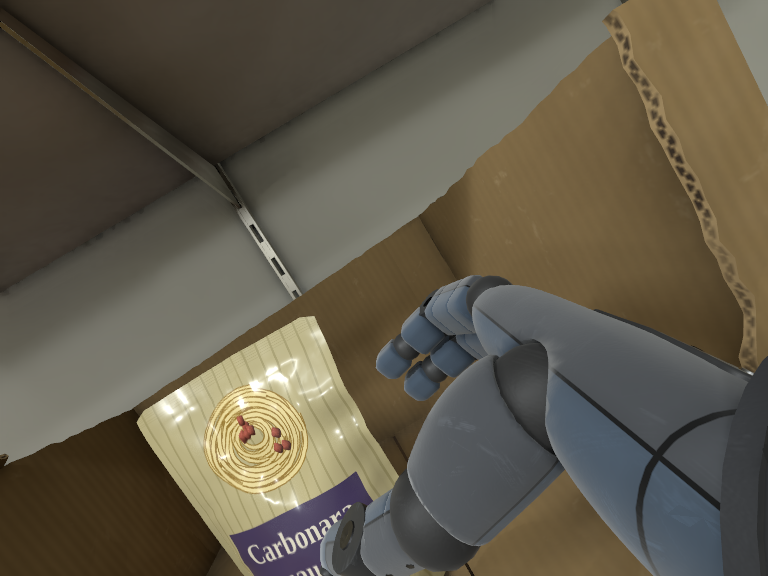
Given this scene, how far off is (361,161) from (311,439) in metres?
0.359

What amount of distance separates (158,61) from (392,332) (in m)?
0.309

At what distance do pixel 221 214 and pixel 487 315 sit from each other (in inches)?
16.71

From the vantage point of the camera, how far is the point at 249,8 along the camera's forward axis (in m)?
0.246

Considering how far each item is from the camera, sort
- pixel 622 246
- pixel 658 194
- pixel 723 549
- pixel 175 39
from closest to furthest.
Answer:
pixel 723 549 < pixel 658 194 < pixel 622 246 < pixel 175 39

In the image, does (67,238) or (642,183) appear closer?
(642,183)

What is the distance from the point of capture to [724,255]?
121 millimetres

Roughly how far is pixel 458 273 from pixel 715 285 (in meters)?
0.211

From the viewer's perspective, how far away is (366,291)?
366 millimetres

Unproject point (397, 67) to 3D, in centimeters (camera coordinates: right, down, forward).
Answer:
(1.8, -29.4, 43.5)

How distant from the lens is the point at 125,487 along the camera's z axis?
31.6 centimetres

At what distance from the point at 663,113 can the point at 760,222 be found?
55 mm

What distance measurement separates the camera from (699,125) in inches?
4.58

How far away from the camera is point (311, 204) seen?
1.423 feet

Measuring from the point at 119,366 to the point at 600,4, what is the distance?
0.813 meters

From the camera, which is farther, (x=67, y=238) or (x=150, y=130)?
(x=67, y=238)

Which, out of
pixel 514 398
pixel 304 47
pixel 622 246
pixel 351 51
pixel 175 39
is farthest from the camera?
pixel 351 51

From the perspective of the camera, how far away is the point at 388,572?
82 millimetres

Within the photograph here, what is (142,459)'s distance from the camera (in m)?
0.349

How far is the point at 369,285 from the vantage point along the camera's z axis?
366 mm

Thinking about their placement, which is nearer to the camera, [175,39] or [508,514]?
[508,514]

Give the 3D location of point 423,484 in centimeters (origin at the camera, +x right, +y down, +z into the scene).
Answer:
(0.9, 4.4, 7.3)

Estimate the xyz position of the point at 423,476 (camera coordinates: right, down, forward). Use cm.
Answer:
(0.9, 4.2, 7.3)
